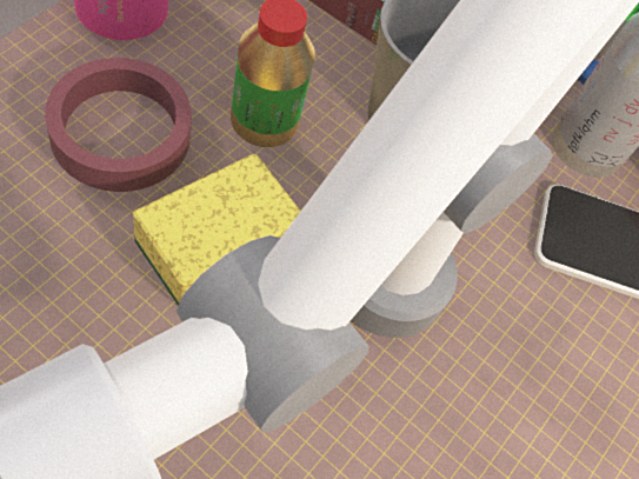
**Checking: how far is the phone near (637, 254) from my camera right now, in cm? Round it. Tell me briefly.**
Close to 59 centimetres.

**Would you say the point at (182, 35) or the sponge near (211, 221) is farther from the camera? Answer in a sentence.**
The point at (182, 35) sits farther back.

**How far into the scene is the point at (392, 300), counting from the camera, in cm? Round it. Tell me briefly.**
Around 50 centimetres.

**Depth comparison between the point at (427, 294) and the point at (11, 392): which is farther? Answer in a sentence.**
The point at (427, 294) is the farther one.

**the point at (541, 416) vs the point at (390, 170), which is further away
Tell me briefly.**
Looks like the point at (541, 416).

